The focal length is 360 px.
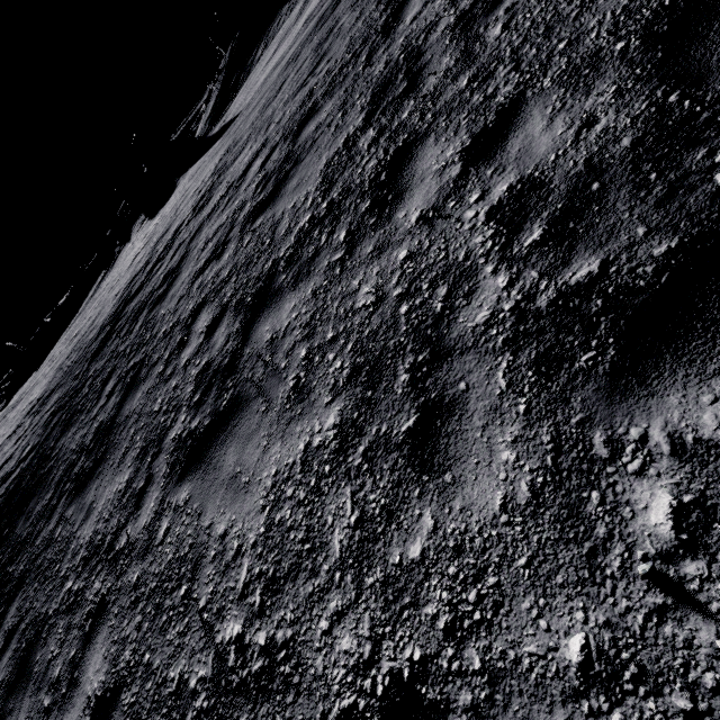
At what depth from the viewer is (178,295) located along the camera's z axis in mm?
7336

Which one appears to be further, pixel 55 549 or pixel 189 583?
pixel 55 549

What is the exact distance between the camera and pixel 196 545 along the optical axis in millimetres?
3188

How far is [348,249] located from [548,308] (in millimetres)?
2142

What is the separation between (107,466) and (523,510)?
656 cm

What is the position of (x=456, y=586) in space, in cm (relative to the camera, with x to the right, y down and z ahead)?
(43, 102, 162)

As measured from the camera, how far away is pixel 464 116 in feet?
10.3

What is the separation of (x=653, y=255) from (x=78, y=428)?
10.5 metres

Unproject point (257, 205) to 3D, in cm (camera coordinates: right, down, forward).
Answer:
(-180, -270, 629)

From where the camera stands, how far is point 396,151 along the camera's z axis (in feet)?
12.1

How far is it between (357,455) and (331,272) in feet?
6.34

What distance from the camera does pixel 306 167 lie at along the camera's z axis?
5371 millimetres

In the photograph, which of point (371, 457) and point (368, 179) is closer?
point (371, 457)

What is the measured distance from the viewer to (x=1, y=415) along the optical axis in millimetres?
37438

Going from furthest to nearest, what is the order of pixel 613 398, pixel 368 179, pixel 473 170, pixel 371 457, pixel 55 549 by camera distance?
pixel 55 549
pixel 368 179
pixel 473 170
pixel 371 457
pixel 613 398

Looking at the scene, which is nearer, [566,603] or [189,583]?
[566,603]

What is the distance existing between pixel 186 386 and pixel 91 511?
2645 mm

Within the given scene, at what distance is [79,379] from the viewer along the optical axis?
10836 millimetres

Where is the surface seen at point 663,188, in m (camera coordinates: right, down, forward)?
(1.47, -0.83, 1.74)

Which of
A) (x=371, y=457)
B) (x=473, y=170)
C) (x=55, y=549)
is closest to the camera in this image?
(x=371, y=457)

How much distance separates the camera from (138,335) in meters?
8.16

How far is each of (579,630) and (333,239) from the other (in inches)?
140

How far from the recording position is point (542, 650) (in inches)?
52.5
